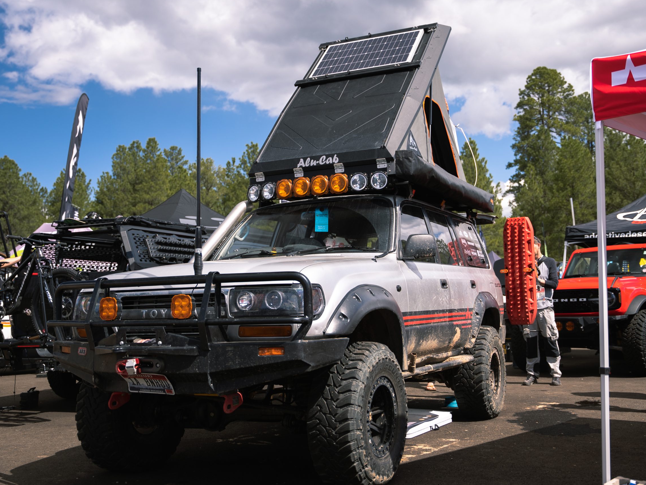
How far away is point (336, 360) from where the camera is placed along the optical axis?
399 centimetres

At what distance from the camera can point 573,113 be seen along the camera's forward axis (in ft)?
174

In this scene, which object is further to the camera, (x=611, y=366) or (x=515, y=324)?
(x=611, y=366)

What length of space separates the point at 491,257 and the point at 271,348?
53.3ft

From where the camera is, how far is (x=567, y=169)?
33.7 metres

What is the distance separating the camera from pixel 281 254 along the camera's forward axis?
524 cm

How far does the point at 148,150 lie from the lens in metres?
37.2

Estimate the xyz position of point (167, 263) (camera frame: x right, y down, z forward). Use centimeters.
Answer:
(-213, 29, 875)

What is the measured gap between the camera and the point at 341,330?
4.07 meters

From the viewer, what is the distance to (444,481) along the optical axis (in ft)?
14.8

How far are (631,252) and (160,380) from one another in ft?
33.9

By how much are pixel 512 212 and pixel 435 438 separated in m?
33.2

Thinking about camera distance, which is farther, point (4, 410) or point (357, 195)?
point (4, 410)

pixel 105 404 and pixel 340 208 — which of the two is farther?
pixel 340 208

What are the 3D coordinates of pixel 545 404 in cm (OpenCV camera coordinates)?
(269, 196, 778)

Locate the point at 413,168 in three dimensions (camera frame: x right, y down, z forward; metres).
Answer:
(0.77, -0.63, 5.46)

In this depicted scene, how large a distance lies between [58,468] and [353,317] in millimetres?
2806

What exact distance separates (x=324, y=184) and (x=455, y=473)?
8.43ft

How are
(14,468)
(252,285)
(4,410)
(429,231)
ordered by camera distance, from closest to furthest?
(252,285), (14,468), (429,231), (4,410)

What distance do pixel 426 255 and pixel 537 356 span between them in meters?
5.33

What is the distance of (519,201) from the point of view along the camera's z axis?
116ft

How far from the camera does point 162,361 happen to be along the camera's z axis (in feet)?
12.7

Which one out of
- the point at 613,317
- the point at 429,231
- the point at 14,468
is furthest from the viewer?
the point at 613,317
